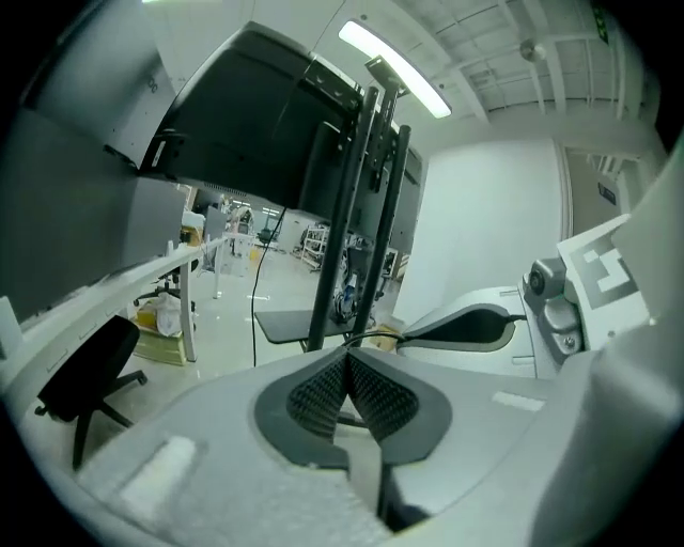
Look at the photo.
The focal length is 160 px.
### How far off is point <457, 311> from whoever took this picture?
11.5 centimetres

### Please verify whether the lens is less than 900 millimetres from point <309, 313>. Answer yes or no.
Yes

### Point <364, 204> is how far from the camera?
55.0 centimetres

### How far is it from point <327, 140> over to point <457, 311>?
55.1 centimetres

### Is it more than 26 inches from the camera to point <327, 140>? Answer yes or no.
No

